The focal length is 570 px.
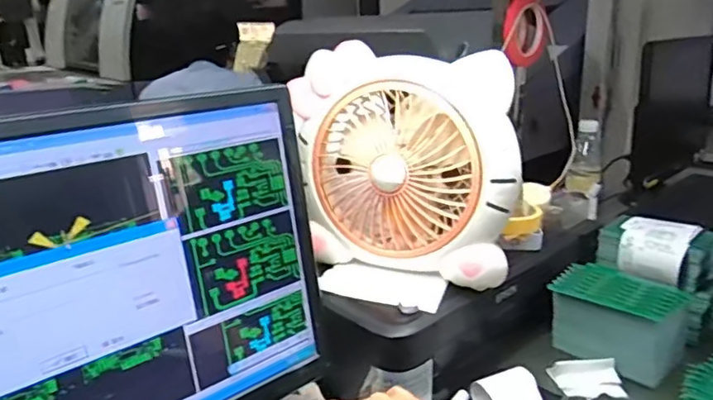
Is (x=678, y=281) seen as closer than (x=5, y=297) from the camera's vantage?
No

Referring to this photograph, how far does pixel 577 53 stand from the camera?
1.958 m

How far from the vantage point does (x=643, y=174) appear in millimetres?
1231

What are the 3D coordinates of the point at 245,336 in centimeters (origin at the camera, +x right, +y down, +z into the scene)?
(-10.3, 12.7, 53.4)

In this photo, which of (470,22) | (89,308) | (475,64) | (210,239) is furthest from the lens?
(470,22)

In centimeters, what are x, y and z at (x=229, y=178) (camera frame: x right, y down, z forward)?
(-11.4, -1.9, 51.4)

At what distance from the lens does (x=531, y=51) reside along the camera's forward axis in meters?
0.981

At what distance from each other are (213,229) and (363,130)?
0.837 ft

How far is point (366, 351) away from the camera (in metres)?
0.606

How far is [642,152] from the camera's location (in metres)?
1.228

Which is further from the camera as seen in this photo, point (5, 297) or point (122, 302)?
point (122, 302)

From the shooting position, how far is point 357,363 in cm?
60.9

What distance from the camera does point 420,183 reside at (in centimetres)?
62.5

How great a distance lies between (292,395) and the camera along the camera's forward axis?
2.105 ft

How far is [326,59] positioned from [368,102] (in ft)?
0.236

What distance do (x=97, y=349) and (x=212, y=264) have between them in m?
0.113

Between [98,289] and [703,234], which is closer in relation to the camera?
[98,289]

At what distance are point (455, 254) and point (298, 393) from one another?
0.779 ft

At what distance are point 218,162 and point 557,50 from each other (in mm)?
1575

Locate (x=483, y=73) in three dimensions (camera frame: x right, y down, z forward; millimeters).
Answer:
(131, -130, 590)

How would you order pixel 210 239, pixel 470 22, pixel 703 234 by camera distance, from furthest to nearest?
pixel 470 22 > pixel 703 234 > pixel 210 239

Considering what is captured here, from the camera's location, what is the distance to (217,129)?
505 mm

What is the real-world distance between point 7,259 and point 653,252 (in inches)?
28.60
